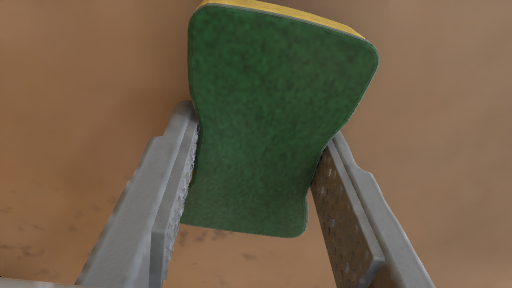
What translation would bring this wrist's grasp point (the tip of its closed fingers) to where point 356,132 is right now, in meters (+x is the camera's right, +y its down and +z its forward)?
(0.060, 0.002, 0.041)

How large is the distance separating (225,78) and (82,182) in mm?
149

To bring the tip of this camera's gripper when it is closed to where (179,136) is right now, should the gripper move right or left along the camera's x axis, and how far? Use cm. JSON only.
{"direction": "left", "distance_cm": 2.5}

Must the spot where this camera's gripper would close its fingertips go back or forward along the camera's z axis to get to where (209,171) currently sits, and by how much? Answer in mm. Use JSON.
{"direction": "back", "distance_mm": 22}

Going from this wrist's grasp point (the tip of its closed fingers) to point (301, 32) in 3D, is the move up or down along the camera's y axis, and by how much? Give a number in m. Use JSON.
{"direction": "up", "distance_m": 0.026}

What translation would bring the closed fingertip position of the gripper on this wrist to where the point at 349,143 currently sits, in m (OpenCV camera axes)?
(0.057, 0.009, 0.045)

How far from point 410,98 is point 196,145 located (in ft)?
0.418

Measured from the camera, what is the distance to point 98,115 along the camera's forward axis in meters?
0.178

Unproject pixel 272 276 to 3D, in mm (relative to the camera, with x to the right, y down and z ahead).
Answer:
(14, 109, 257)

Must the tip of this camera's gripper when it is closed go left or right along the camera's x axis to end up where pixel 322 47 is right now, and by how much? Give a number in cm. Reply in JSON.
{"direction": "right", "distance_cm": 2.1}

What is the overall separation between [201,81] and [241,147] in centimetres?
3.0

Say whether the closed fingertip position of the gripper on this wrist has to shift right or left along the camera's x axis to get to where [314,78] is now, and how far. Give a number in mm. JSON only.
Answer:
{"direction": "right", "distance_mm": 20}

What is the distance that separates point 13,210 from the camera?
215 millimetres

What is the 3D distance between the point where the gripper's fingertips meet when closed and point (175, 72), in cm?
5.5

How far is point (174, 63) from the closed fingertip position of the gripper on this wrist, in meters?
0.057

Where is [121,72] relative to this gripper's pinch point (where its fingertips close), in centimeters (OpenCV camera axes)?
(-7.1, -2.9, 1.9)

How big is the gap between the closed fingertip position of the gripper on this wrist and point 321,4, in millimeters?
66

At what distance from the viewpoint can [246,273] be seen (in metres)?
0.254

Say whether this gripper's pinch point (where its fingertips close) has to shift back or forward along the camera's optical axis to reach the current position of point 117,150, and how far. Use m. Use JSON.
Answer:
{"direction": "forward", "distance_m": 0.045}

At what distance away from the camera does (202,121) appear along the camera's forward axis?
11.2cm
